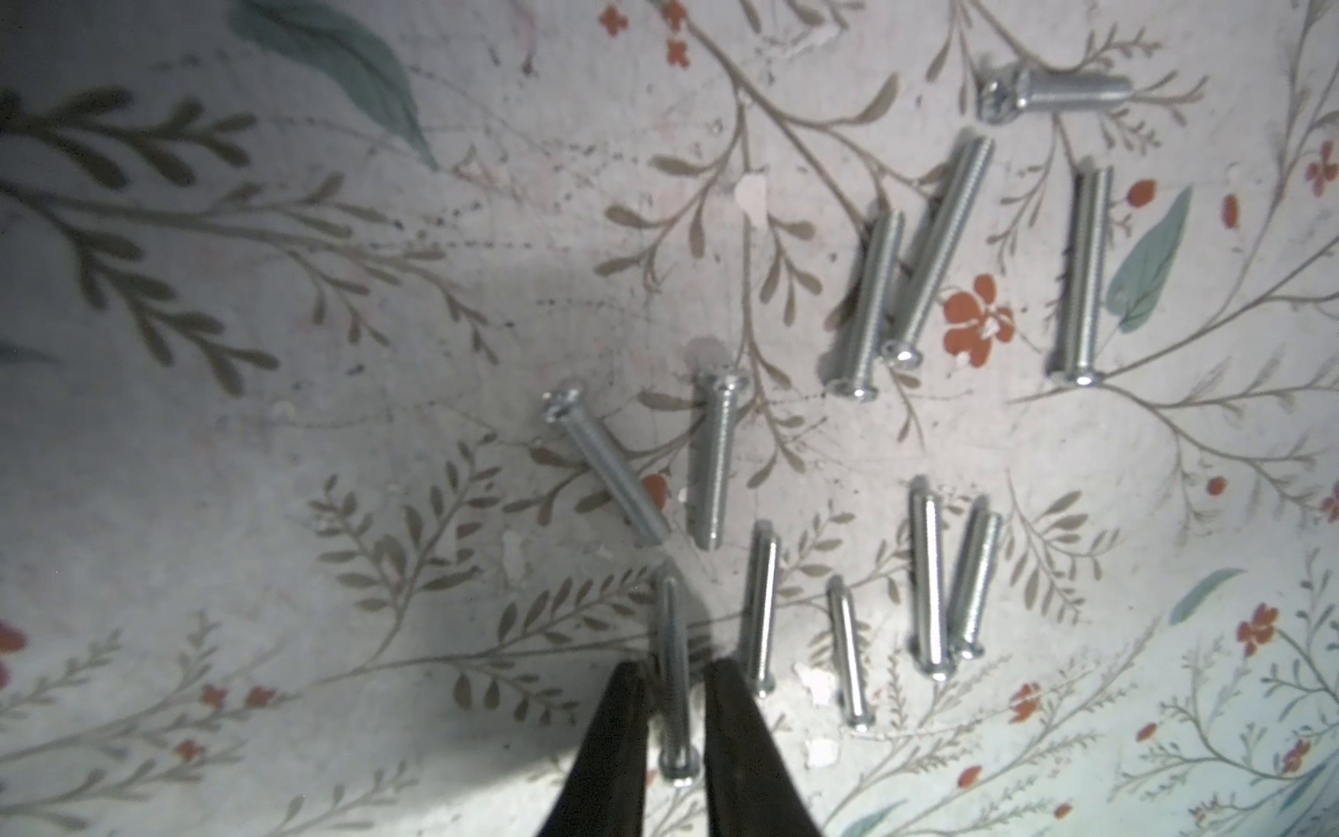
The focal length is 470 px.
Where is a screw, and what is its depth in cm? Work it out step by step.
Location: (565, 402)
Opposite edges: (556, 389), (649, 542)
Apparent size = sqrt((649 - 556)^2 + (542 - 389)^2) = 179 px
True size: about 3.0 cm
Distance = focal length * true size / apparent size = 470 * 3.0 / 179 = 7.9 cm
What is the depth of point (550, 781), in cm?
9.0
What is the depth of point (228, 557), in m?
0.069
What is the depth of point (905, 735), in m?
0.113
